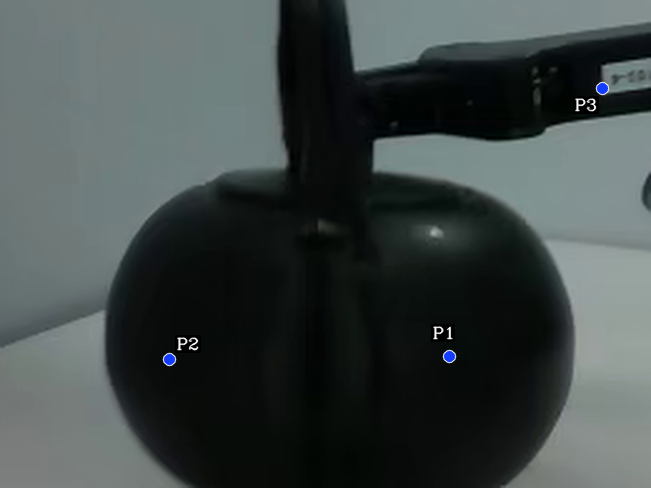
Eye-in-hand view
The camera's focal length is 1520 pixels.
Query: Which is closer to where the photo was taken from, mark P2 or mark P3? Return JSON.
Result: {"answer": "mark P2"}
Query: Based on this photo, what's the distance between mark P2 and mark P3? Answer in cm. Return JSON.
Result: {"answer_cm": 16.3}
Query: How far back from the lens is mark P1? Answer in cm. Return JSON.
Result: {"answer_cm": 37.9}
